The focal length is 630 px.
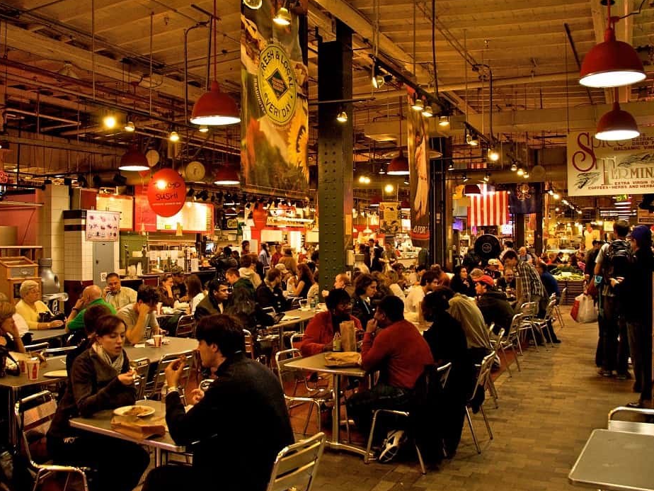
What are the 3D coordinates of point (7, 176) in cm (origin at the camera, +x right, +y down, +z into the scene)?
(-777, -169, 1527)

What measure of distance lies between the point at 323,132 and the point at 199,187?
9191 millimetres

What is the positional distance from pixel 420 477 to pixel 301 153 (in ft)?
10.5

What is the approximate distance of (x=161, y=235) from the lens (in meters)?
18.1

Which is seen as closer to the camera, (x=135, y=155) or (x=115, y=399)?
(x=115, y=399)

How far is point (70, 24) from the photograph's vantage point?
8942 millimetres

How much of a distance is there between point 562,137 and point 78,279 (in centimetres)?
1459

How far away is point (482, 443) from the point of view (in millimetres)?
5879

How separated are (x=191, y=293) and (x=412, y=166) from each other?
372cm

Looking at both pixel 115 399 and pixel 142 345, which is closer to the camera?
pixel 115 399

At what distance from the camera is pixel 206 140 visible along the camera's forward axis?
1445 centimetres

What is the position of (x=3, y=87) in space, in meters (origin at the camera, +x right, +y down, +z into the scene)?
(-5.50, -2.68, 10.64)

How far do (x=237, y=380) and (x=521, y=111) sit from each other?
482 inches

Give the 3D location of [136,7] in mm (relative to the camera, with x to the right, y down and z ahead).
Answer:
(-2574, -3222, 8485)

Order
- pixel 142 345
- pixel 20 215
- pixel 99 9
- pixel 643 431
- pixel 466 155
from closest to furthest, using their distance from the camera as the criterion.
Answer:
pixel 643 431 → pixel 142 345 → pixel 99 9 → pixel 20 215 → pixel 466 155

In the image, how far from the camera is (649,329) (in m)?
7.21

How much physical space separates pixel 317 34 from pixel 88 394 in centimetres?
678

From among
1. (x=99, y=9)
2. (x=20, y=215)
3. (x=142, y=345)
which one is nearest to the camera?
(x=142, y=345)

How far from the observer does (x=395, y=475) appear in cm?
503

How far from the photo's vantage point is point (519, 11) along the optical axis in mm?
8761

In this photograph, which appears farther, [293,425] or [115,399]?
[293,425]

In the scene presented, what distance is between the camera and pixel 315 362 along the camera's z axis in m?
5.57

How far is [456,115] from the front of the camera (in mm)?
14888
